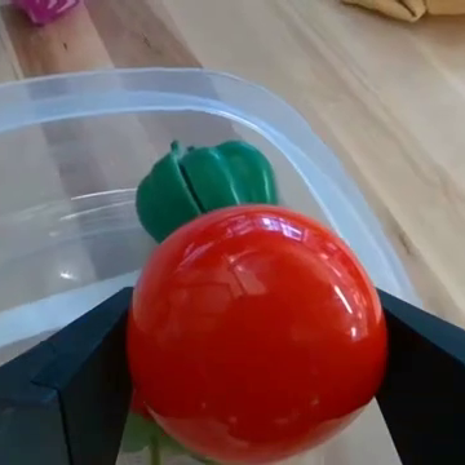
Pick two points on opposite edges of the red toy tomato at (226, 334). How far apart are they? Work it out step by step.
Actual size ~ 4.9 cm
Endpoints: (128, 334), (386, 334)
Apparent size = 386 - 128 = 258 px
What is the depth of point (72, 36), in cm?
21.7
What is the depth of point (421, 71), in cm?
24.0
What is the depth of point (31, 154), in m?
0.178
